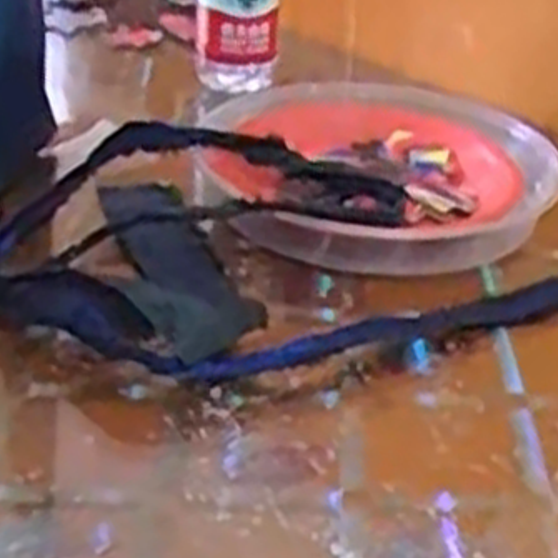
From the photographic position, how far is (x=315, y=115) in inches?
33.17

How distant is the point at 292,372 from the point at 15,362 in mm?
140

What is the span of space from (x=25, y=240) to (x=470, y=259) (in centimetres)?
25.9

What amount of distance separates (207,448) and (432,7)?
0.653m

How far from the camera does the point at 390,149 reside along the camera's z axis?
851 millimetres

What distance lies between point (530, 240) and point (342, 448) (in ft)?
0.831

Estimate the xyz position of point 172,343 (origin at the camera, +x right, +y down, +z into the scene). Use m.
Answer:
(-0.053, 0.033, 0.633)

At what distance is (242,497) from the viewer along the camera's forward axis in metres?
0.549

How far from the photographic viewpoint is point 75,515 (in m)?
0.534

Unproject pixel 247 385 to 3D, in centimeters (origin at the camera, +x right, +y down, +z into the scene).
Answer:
(-1.6, 5.3, 62.5)

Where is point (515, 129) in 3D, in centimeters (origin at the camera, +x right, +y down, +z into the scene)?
(15.5, -9.8, 82.8)

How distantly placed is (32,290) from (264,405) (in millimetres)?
139

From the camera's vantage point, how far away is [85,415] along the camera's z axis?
23.89 inches

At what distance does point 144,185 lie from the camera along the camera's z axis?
0.801m

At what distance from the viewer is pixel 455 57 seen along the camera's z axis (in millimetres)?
1151

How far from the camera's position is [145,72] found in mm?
1028

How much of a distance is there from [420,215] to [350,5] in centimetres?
40.2

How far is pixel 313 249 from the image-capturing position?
73.7 centimetres
